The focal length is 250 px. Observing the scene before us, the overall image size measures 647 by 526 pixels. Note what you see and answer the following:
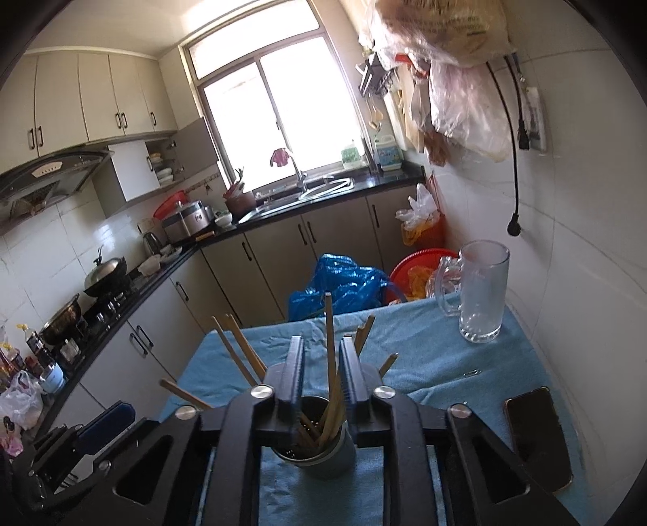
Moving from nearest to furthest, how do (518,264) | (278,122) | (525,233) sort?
(525,233)
(518,264)
(278,122)

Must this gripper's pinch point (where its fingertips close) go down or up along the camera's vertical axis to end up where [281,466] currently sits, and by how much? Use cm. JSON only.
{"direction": "down", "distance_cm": 22.2}

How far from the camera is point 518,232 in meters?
0.422

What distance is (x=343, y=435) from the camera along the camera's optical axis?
21.2 centimetres

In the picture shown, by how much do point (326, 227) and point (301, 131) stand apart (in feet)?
2.930

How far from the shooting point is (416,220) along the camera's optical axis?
3.367ft

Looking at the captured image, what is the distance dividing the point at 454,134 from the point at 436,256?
0.473 meters

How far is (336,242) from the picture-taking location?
4.566 feet

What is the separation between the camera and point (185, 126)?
154.6 centimetres

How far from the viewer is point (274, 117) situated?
5.234 feet

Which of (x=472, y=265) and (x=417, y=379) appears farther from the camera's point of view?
(x=417, y=379)

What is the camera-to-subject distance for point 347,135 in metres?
1.614

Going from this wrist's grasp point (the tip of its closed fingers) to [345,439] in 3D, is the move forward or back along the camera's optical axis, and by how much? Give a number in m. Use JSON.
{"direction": "forward", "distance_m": 0.090}

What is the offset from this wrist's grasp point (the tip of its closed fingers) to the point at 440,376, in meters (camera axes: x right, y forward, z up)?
(0.181, 0.190, -0.109)

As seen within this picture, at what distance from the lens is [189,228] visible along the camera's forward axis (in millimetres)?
1424

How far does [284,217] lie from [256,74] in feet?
4.260

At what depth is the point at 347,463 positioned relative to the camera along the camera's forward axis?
234 mm

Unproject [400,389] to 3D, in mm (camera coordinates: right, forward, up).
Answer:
(121, 327, -162)

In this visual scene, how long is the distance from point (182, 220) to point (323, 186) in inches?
37.56

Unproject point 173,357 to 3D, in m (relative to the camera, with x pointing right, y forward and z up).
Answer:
(-0.761, 1.094, -0.412)

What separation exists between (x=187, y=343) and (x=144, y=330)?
1.026 ft

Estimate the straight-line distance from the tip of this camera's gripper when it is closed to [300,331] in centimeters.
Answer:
40.1

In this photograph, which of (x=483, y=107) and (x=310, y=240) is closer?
(x=483, y=107)

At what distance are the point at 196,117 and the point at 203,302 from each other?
148.4cm

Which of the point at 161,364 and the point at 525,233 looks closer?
the point at 525,233

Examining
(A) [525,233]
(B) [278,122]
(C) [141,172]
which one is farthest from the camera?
(B) [278,122]

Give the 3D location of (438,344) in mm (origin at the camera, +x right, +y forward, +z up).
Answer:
(201, 375, -110)
